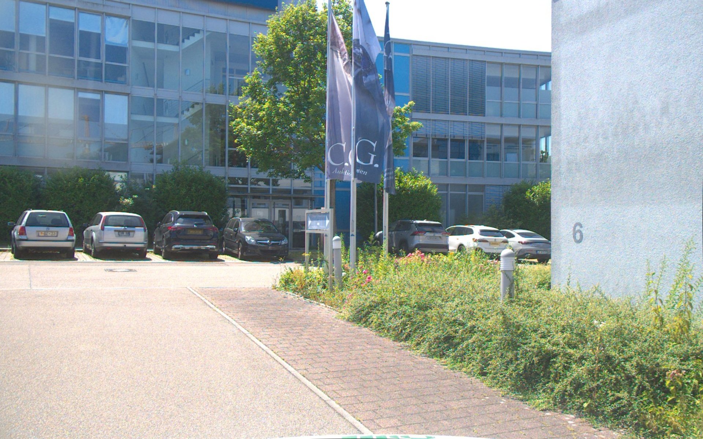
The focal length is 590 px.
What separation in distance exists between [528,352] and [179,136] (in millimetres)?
27182

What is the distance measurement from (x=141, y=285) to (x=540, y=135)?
102ft

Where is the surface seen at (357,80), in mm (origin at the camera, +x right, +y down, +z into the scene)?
(7, -2551, 11701)

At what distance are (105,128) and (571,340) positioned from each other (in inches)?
1091

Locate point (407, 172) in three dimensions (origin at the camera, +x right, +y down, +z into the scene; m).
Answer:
(2.97, -2.48, 35.05)

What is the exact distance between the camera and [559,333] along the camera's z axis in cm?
539

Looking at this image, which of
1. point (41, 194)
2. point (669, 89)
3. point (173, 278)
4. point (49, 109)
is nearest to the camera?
point (669, 89)

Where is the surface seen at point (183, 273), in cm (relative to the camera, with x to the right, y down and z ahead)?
(-478, 152, 1630)

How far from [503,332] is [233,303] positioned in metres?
5.94

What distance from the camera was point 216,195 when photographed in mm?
26738

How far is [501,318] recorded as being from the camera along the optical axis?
5.68 m

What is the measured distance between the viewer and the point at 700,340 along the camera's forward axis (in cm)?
522

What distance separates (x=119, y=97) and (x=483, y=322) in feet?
89.0

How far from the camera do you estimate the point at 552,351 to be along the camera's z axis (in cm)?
532

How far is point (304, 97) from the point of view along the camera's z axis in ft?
77.7

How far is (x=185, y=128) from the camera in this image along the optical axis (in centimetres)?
3186

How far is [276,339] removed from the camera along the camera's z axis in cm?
737

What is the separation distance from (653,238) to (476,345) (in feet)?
18.4

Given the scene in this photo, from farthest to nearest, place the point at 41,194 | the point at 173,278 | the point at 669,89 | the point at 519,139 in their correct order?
the point at 519,139, the point at 41,194, the point at 173,278, the point at 669,89

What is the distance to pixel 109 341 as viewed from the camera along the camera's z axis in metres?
7.12

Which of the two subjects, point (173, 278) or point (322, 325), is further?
point (173, 278)

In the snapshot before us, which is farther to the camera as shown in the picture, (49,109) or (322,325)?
(49,109)

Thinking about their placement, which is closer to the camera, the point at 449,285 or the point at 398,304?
the point at 398,304
